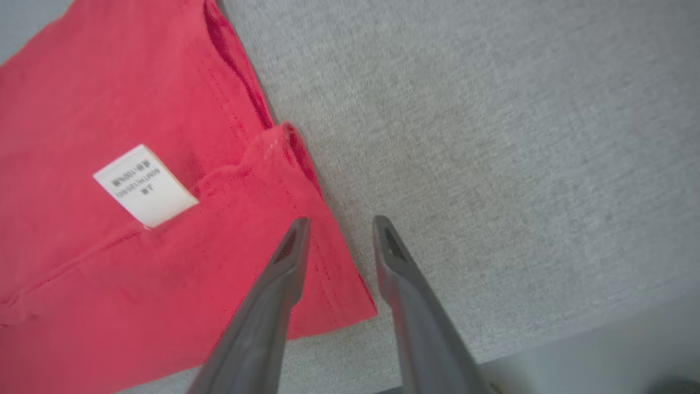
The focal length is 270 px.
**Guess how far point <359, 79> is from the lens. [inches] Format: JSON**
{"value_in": 4.7}

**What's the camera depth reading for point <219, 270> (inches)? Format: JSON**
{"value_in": 5.2}

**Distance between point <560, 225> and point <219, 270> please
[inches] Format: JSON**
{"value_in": 5.9}

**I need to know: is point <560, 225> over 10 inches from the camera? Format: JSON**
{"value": false}

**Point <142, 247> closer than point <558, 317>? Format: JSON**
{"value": false}

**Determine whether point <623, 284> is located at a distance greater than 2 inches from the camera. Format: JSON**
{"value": true}

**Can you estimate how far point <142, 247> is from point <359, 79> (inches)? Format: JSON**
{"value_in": 5.3}

